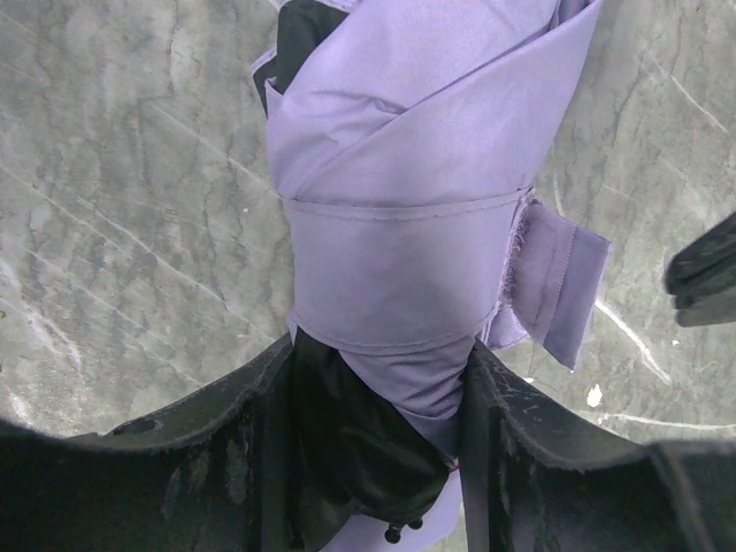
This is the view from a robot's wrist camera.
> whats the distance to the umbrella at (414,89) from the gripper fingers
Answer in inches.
3.2 inches
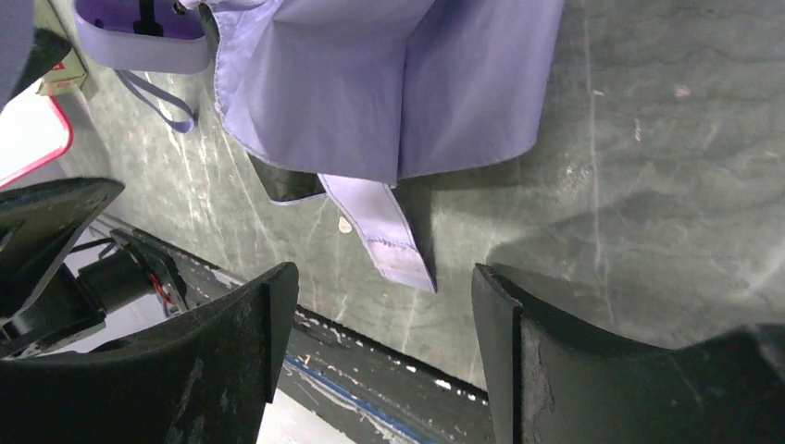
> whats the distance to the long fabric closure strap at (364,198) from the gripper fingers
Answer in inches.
1.1 inches
